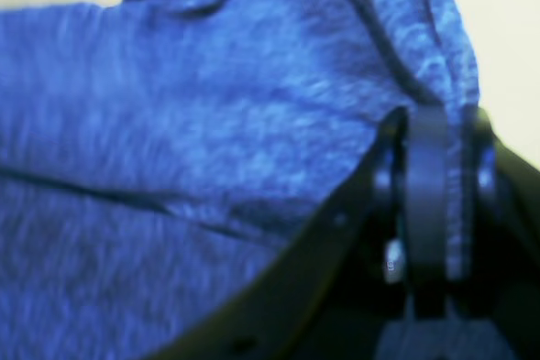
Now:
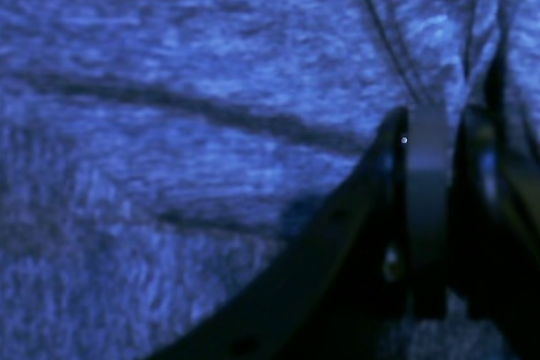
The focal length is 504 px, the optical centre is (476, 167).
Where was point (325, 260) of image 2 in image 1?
on the gripper
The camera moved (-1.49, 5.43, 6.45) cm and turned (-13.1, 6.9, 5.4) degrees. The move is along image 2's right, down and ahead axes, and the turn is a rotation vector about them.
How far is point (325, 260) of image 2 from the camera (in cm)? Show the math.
Same point in image 1: it moves with the camera, so can't triangulate
Depth by eye ≈ 7.4 cm
